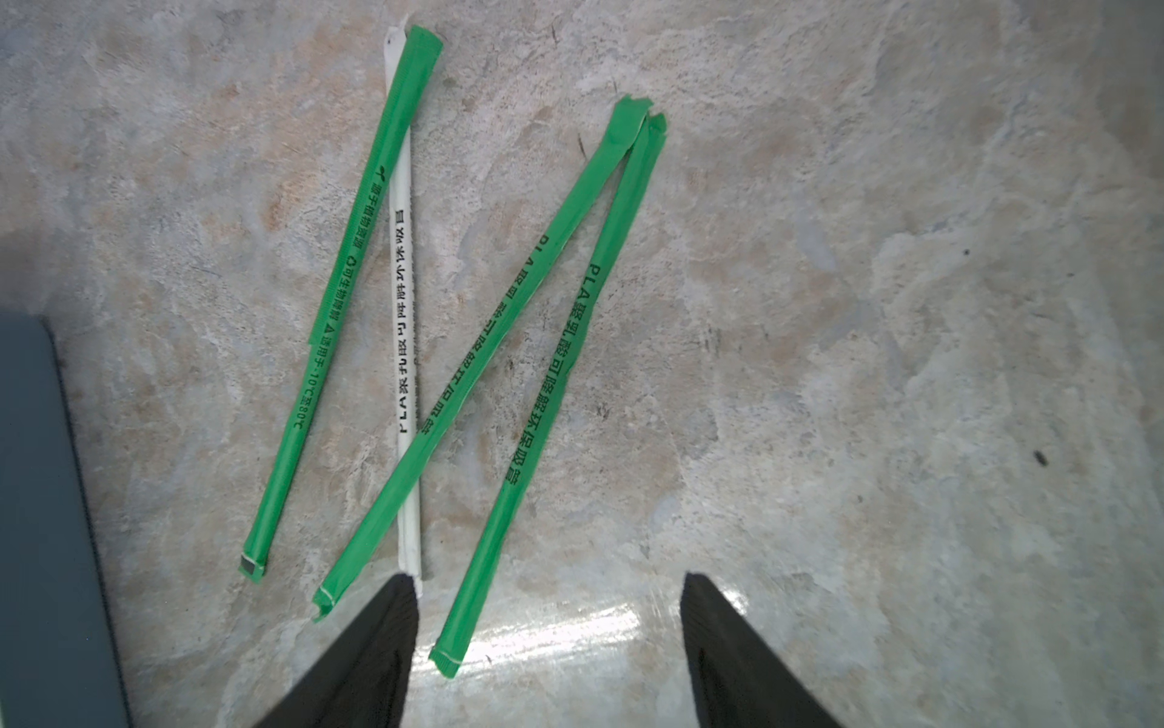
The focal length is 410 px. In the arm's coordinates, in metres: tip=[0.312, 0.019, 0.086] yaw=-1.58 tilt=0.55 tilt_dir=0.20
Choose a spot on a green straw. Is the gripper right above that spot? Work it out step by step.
Green straw: pixel (628, 114)
Where the gripper would land: (581, 509)
Offset right in the image ≈ 0.019 m
Offset up in the image ≈ 0.151 m
Image right, in the arm's axes = (cos(yaw), sin(yaw)) = (cos(-1.58), sin(-1.58)) = (-0.009, -1.000)
Image up, in the arm's axes = (-sin(yaw), cos(yaw)) = (1.000, -0.009)
Move = offset right · image right + offset up · image up = 0.019 · (-0.009, -1.000) + 0.151 · (1.000, -0.009) = (0.151, -0.020) m
Target = tip + move = (0.312, 0.019) + (0.151, -0.020) = (0.463, -0.001) m
Length of the move = √(0.151² + (-0.020)²) = 0.152 m
Lined up (within 0.02 m)? 0.152 ≥ 0.02, so no
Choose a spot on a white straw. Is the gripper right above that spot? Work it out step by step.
White straw: pixel (394, 41)
Where the gripper would land: (581, 509)
Offset right in the image ≈ -0.085 m
Offset up in the image ≈ 0.192 m
Image right, in the arm's axes = (cos(yaw), sin(yaw)) = (cos(-1.58), sin(-1.58)) = (-0.009, -1.000)
Image up, in the arm's axes = (-sin(yaw), cos(yaw)) = (1.000, -0.009)
Move = offset right · image right + offset up · image up = -0.085 · (-0.009, -1.000) + 0.192 · (1.000, -0.009) = (0.193, 0.083) m
Target = tip + move = (0.312, 0.019) + (0.193, 0.083) = (0.505, 0.102) m
Length of the move = √(0.193² + 0.083²) = 0.210 m
Lined up (within 0.02 m)? 0.210 ≥ 0.02, so no
